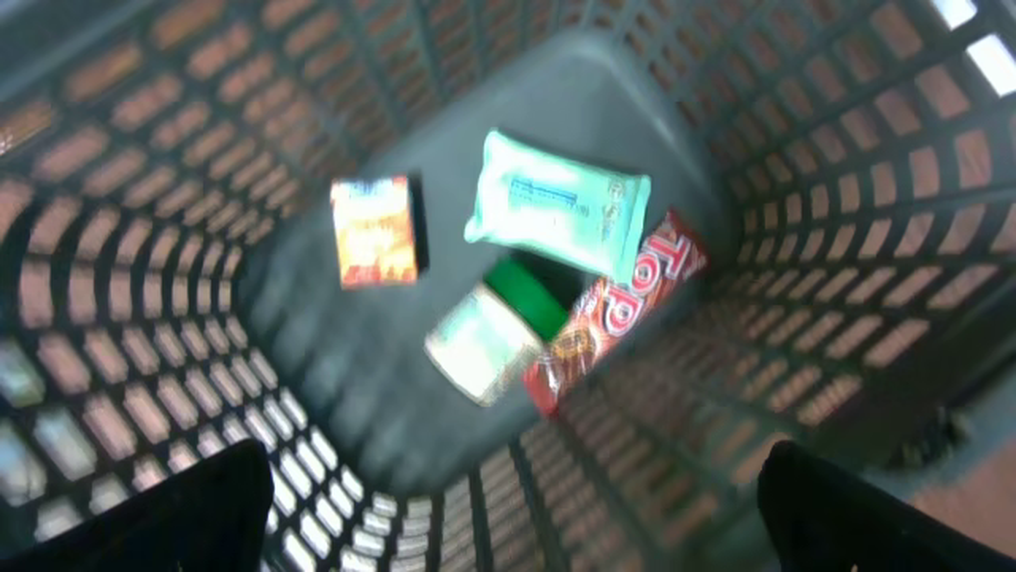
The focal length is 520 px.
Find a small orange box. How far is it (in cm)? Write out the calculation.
Position in the image: (377, 231)
Edge pixels: (375, 179), (385, 285)
Size in pixels = √((385 - 375)² + (285 - 179)²) = 106 px
Actual size ≈ 7.6 cm
Distance = focal length × actual size / size in pixels = 520 × 7.6 / 106 = 37.3 cm
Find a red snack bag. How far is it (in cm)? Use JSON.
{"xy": [619, 310], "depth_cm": 38.4}
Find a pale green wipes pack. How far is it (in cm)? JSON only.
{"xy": [556, 197], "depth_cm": 37.6}
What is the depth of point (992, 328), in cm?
18.2
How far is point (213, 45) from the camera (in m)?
0.208
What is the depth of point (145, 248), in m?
0.280
